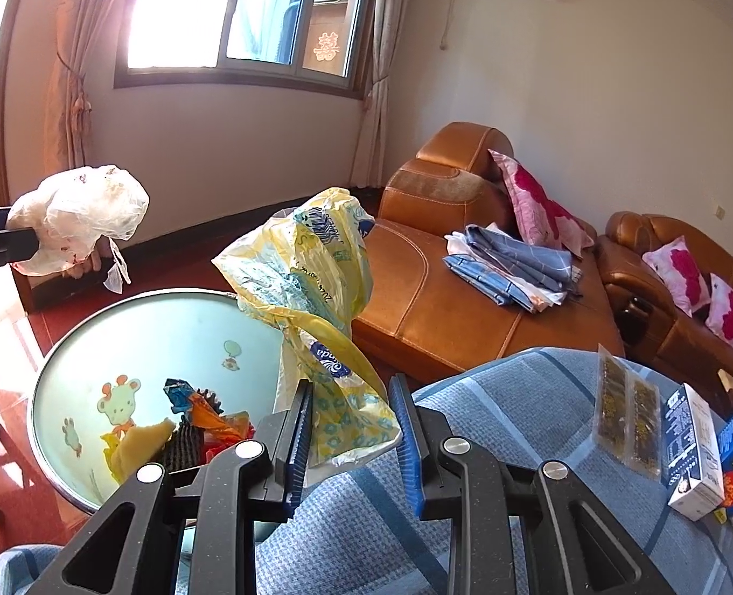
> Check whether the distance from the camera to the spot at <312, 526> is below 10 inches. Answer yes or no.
Yes
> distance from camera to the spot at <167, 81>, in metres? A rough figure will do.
1.03 metres
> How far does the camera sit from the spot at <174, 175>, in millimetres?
1316 millimetres
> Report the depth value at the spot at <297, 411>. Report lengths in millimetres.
91 millimetres
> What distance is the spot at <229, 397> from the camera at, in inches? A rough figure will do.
13 inches
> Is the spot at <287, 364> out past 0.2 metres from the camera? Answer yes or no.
No
